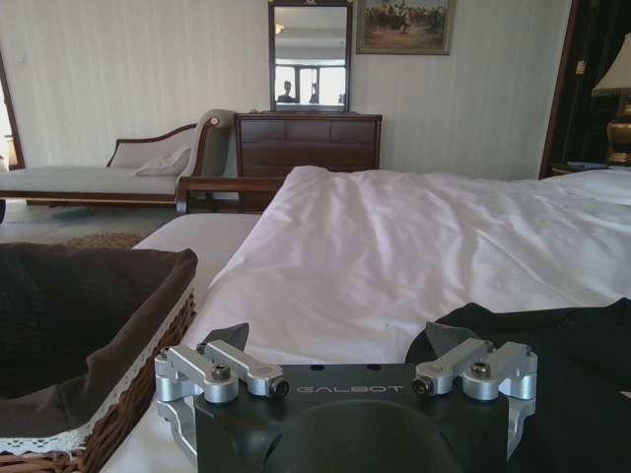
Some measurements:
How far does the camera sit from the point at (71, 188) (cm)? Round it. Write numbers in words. Two hundred eighty-two centimetres
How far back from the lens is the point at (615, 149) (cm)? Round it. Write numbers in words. Two hundred twenty-three centimetres
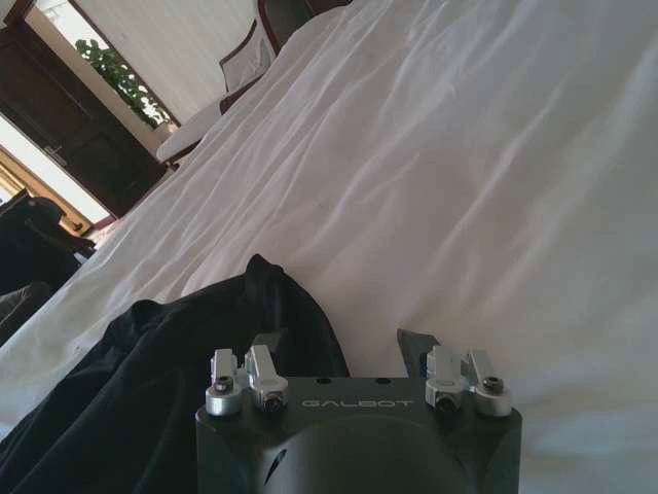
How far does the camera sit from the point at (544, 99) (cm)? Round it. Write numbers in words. Twenty-eight centimetres
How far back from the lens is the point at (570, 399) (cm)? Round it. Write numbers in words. Fourteen centimetres
